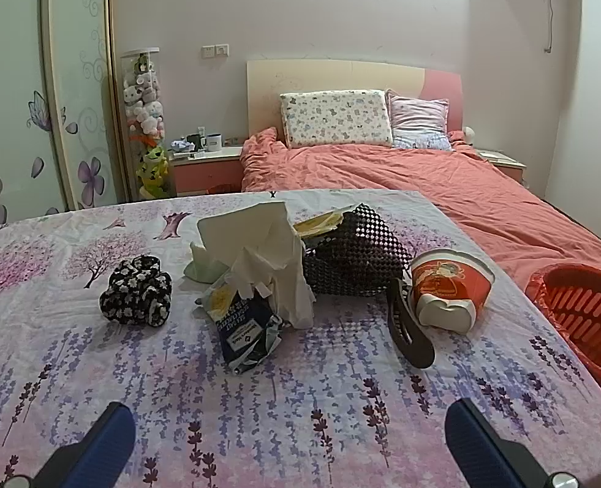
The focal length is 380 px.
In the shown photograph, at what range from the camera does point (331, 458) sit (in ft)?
0.671

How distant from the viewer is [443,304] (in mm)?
309

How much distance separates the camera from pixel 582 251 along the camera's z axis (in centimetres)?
107.8

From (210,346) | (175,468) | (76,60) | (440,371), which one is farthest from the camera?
(76,60)

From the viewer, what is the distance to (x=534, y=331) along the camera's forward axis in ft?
1.019

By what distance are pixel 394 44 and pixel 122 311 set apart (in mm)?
2530

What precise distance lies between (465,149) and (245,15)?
161.8 cm

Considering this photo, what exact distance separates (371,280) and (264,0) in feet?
7.657

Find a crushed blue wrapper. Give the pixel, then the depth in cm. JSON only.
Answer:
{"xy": [242, 326], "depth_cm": 28.9}

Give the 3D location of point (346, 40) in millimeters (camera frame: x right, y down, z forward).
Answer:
(300, -1347, 2206)

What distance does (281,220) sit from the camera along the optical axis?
0.273 meters

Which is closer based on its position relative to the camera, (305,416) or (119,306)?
(305,416)

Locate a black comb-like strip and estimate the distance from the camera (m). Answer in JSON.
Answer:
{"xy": [407, 326], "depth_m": 0.297}

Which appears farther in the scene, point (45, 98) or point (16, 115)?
point (45, 98)

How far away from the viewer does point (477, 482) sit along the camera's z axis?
0.080 m

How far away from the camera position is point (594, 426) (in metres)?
0.204

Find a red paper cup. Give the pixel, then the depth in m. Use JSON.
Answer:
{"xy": [448, 290], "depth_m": 0.323}

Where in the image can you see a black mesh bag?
(356, 259)

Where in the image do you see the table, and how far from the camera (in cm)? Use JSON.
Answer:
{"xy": [233, 454], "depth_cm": 20.5}

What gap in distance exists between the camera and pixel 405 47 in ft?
7.410

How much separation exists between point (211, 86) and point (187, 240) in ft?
6.769

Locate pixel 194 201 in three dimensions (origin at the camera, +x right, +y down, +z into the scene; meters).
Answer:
(-0.178, -0.076, 0.622)

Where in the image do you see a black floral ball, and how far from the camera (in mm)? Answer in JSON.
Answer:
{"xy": [138, 292], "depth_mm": 313}
